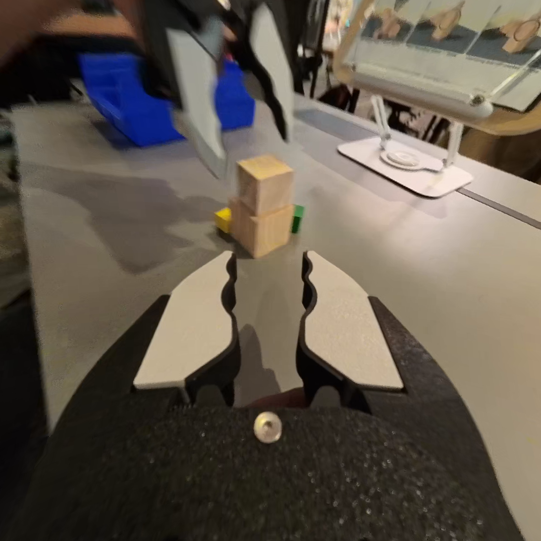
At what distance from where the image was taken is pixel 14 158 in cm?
162.6

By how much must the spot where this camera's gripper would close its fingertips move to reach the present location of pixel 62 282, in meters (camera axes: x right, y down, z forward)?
(-0.199, 0.021, 0.074)

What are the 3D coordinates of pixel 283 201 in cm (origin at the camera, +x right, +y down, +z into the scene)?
(1.3, -7.0, 22.9)

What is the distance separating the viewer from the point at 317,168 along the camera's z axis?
416mm

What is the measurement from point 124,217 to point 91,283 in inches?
4.15

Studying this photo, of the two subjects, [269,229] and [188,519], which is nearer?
[188,519]

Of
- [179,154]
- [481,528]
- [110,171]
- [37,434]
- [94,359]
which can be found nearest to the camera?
[481,528]

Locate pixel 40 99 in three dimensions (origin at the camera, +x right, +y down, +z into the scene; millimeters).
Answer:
(-778, -581, 769)

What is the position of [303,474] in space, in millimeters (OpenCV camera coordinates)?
(6, 38, 43)

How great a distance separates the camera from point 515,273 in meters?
0.27

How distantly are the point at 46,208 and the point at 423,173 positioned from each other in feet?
1.95

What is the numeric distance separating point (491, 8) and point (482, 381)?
41.3cm

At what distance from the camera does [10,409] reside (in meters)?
0.25

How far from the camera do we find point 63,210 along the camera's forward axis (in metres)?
0.29

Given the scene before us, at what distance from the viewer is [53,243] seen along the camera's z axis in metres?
0.25

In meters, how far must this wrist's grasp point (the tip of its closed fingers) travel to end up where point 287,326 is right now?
0.09

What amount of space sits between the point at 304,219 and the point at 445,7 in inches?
12.80

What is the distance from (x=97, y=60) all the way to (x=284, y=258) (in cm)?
56.7

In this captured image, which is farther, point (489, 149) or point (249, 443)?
point (489, 149)

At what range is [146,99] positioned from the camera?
37.3 centimetres

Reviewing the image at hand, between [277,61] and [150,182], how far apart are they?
25.1 cm

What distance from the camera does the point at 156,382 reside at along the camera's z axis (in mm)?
62

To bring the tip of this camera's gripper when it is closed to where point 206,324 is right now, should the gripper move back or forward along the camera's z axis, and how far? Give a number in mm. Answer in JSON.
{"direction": "back", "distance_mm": 65}

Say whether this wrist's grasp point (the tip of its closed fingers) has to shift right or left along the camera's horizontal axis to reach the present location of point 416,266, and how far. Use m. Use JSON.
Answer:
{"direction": "right", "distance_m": 0.171}

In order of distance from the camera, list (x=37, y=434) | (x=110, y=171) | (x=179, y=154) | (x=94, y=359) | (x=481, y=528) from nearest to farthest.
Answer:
(x=481, y=528) → (x=94, y=359) → (x=37, y=434) → (x=110, y=171) → (x=179, y=154)

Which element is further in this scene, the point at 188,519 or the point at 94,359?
the point at 94,359

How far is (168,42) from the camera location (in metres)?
0.14
